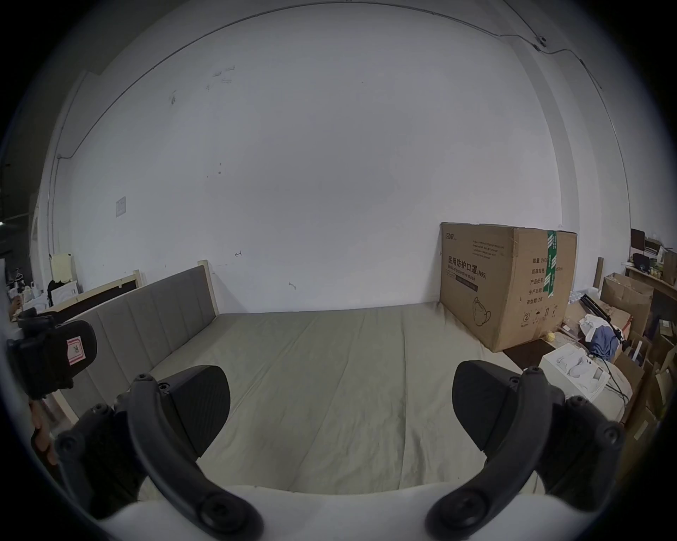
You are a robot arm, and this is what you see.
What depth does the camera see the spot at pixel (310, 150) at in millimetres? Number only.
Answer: 1016
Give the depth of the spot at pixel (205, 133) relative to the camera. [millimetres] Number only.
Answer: 982
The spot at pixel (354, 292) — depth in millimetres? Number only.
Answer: 1195
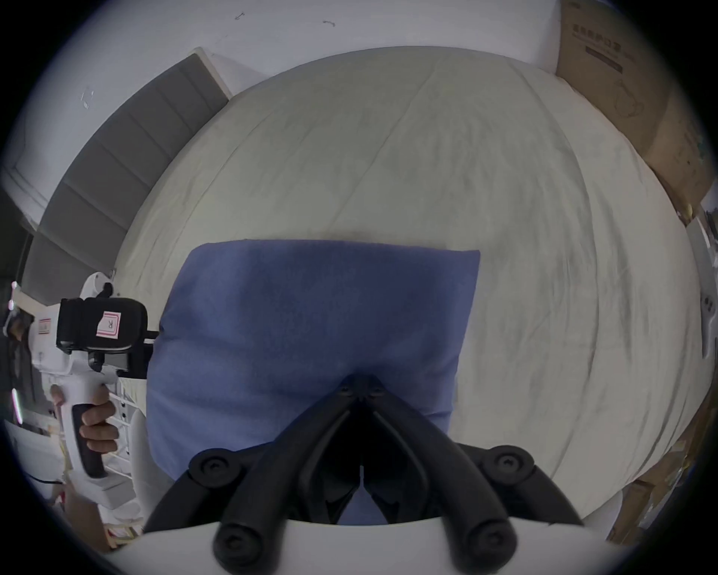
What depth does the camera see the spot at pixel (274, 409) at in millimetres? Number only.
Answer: 125
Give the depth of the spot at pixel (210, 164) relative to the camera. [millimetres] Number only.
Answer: 294
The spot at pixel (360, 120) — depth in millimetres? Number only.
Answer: 218
